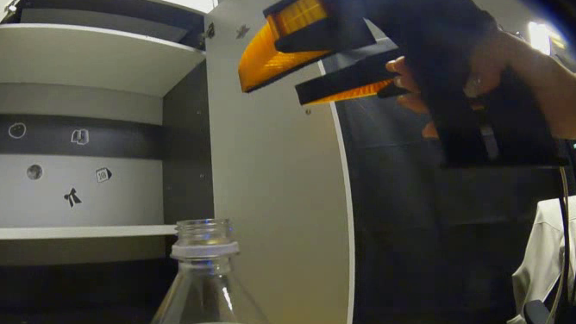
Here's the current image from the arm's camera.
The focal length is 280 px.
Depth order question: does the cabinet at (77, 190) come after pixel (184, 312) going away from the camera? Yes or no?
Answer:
yes
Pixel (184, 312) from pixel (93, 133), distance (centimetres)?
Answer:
That's roughly 65 centimetres.
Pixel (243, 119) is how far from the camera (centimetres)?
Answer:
43 centimetres.
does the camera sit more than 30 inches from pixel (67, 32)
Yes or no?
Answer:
no
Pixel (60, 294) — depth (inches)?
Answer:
15 inches or so.
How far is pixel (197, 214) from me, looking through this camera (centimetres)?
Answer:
51 centimetres, roughly.
